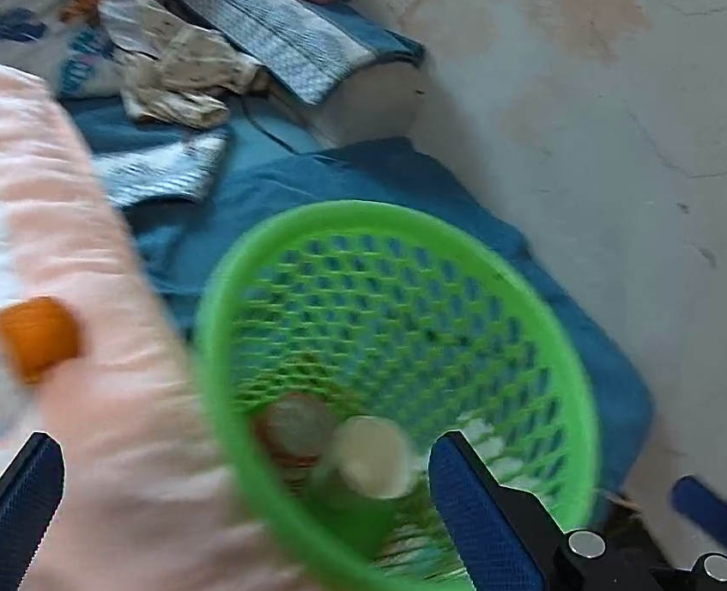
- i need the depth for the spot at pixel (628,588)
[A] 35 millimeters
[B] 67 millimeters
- B
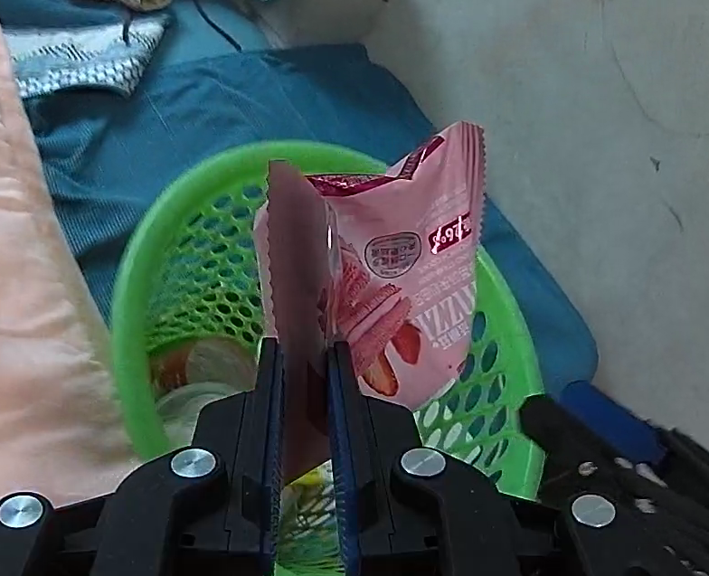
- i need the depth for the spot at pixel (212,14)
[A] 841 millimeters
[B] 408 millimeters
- A
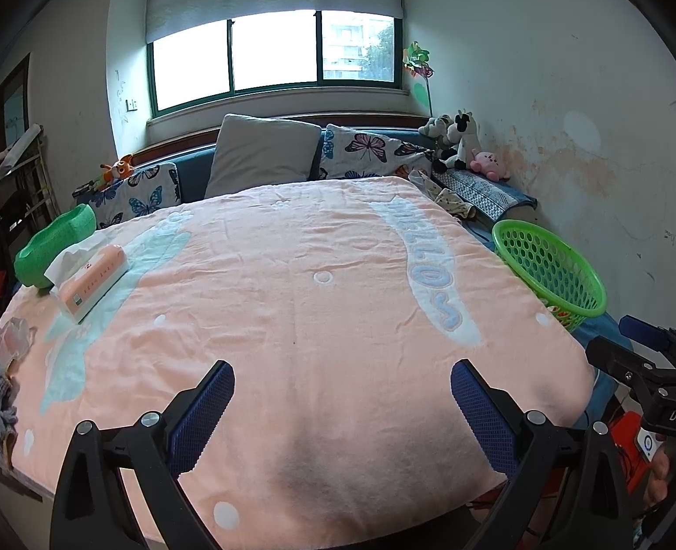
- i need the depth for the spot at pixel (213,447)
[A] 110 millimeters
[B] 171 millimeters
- B
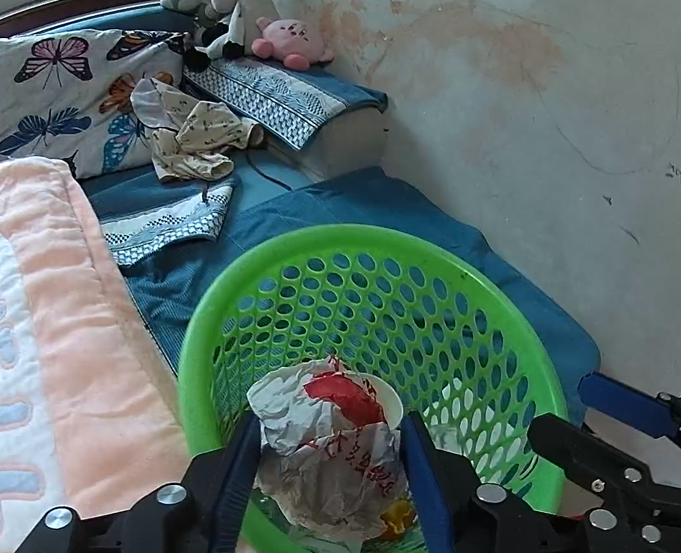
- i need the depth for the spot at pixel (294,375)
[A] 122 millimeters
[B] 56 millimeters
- A
